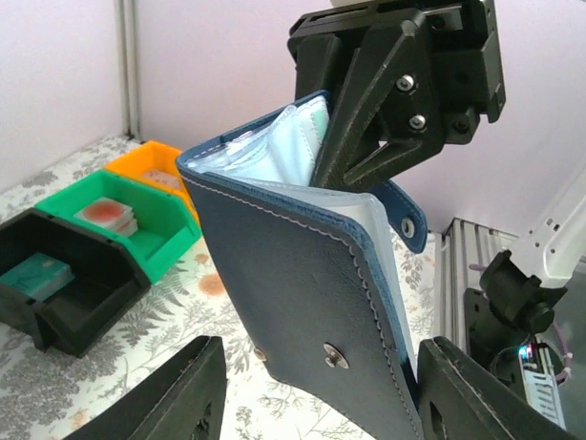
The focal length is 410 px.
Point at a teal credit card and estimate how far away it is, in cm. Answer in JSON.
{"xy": [38, 277], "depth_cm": 51.2}
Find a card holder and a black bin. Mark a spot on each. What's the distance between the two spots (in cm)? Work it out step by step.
Card holder: pixel (294, 253), depth: about 10.5 cm
Black bin: pixel (16, 240), depth: about 51.0 cm
Offset in the image plane: about 36.8 cm
Depth offset = 51.0 - 10.5 = 40.5 cm
Straight-line distance = sqrt(offset in the image plane^2 + depth offset^2) = sqrt(36.8^2 + 40.5^2) = 54.7 cm
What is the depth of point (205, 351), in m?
0.085
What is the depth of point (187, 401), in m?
0.074
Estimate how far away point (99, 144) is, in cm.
82.5
